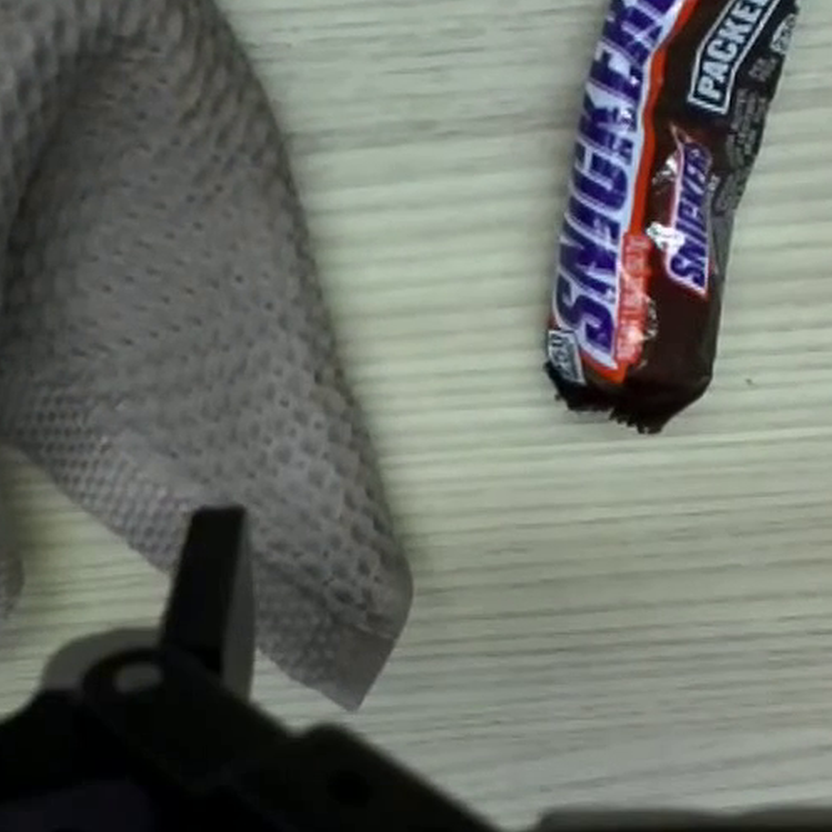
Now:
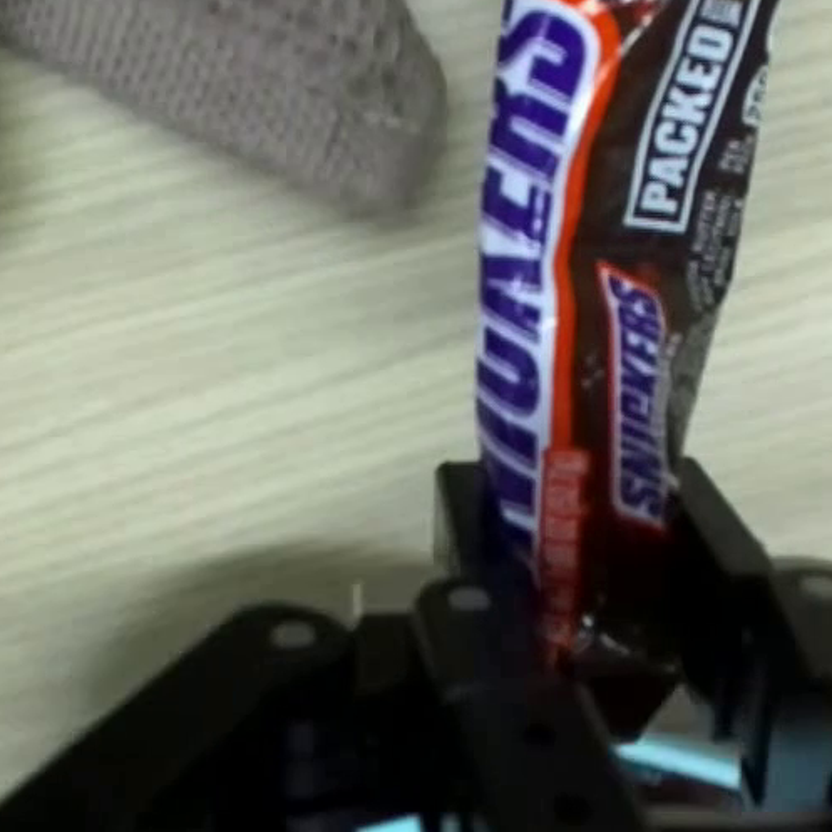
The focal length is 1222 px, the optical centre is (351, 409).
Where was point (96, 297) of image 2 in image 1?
hidden
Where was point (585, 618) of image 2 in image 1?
out of view
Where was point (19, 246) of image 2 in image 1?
[43, 643]
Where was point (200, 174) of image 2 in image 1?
hidden
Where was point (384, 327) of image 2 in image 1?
hidden
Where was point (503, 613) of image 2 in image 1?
on the gripper
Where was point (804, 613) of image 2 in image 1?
on the gripper
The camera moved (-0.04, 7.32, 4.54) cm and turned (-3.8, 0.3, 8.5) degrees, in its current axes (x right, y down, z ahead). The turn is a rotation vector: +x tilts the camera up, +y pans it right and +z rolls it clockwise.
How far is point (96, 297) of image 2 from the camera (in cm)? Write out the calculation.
In image 1: hidden, so can't triangulate
Depth by eye: about 22.7 cm
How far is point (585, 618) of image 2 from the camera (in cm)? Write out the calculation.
In image 1: out of view, so can't triangulate
Depth by eye: about 14.9 cm
